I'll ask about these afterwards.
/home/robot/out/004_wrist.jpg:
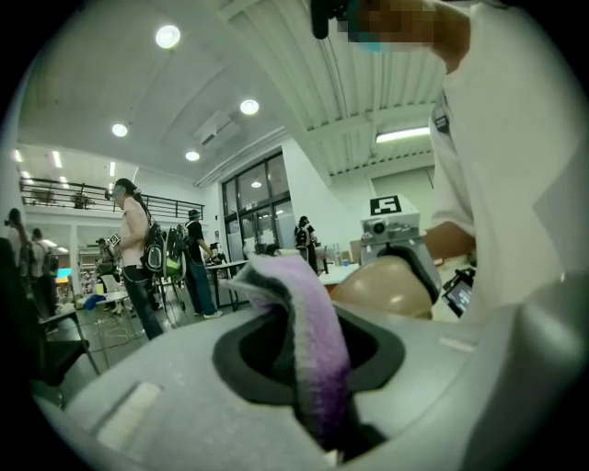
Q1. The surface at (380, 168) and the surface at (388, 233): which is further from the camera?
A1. Probably the surface at (380, 168).

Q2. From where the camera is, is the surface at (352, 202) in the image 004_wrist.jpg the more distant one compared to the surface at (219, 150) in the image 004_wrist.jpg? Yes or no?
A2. No.

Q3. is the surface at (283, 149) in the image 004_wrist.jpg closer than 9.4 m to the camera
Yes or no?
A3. Yes.

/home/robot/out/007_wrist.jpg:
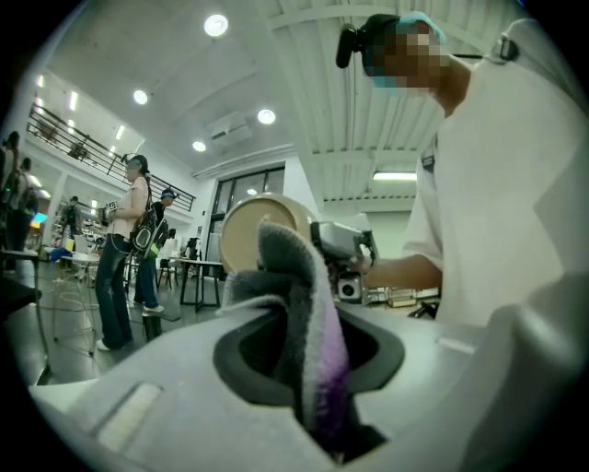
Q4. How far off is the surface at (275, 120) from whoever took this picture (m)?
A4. The surface at (275, 120) sits about 3.67 m away.

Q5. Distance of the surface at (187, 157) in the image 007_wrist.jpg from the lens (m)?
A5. Roughly 4.55 m from the viewpoint.

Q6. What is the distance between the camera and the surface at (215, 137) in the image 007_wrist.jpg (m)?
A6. The surface at (215, 137) in the image 007_wrist.jpg sits about 3.60 m away.

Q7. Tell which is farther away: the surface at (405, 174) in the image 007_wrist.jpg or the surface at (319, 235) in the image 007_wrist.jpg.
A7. The surface at (405, 174) in the image 007_wrist.jpg lies farther out.

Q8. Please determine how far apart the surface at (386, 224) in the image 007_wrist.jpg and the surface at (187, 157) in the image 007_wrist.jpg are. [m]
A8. roughly 7.94 m

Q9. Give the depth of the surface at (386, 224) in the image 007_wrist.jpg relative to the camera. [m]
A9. I'd estimate 3.53 m.

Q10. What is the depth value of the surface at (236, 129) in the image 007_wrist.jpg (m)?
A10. Roughly 3.77 m.

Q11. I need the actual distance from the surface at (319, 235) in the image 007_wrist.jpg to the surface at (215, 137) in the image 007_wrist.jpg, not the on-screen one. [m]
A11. Around 5.48 m, point to point.

